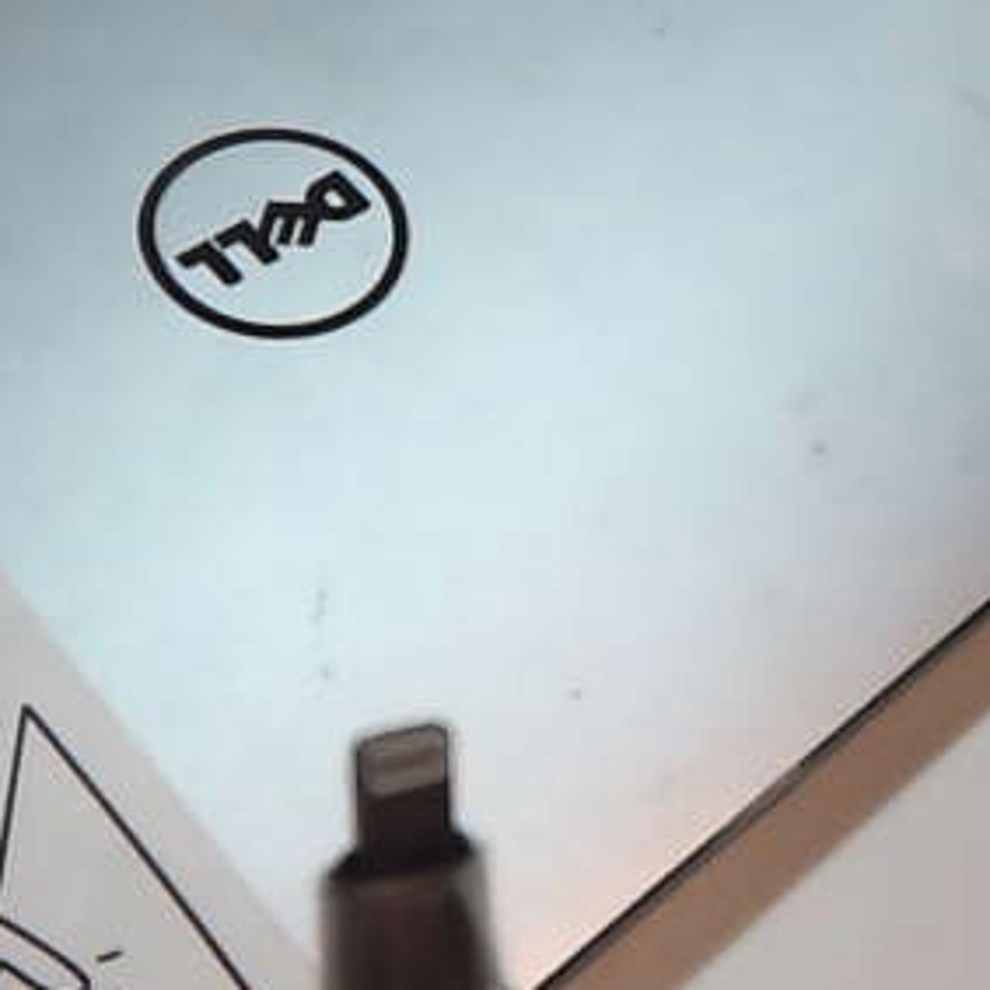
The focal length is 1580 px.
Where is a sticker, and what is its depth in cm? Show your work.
Position in the image: (278, 236)
Endpoints: (138, 234), (407, 234)
Size in pixels = 407 - 138 = 269 px
Real size ~ 4.0 cm
Distance from the camera = focal length * real size / size in pixels = 1580 * 4.0 / 269 = 23.5 cm
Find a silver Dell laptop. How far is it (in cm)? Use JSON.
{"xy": [519, 246], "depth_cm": 24.8}
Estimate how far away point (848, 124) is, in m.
0.269
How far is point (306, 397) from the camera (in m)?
0.230
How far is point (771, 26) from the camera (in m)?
0.278
